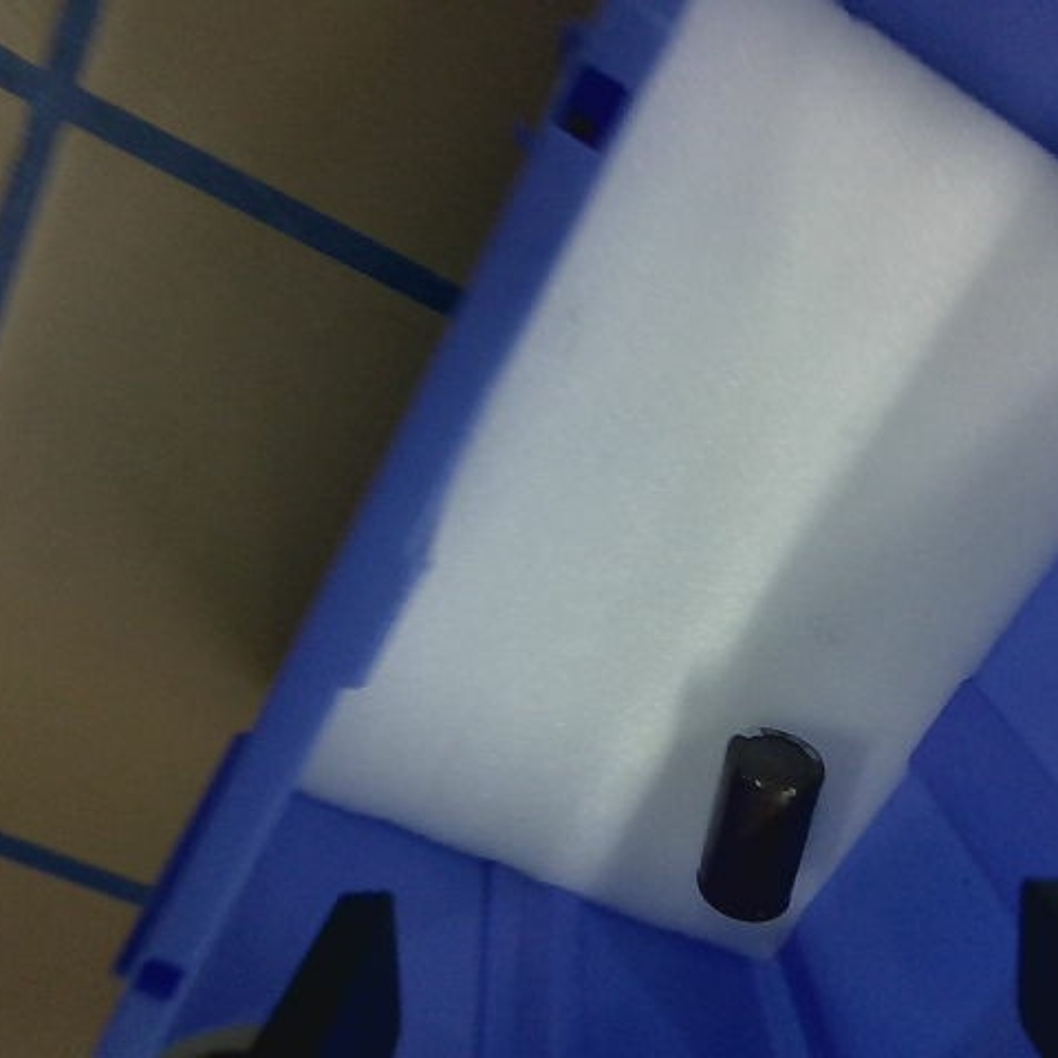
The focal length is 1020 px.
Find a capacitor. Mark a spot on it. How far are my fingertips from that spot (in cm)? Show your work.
Where the fingertips would meet: at (701, 905), depth: about 16.0 cm
Capacitor: at (774, 772), depth: about 34.0 cm
Forward = object depth - fingertip depth = 34.0 - 16.0 = 18.0 cm
Right of the fingertips: about 3.7 cm
Down from the fingertips: about 2.4 cm
Straight-line distance = sqrt(forward^2 + right^2 + down^2) = sqrt(18.0^2 + 3.7^2 + 2.4^2) = 18.5 cm
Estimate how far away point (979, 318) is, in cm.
31.2
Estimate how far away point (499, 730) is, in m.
0.345
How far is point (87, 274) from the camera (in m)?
0.301
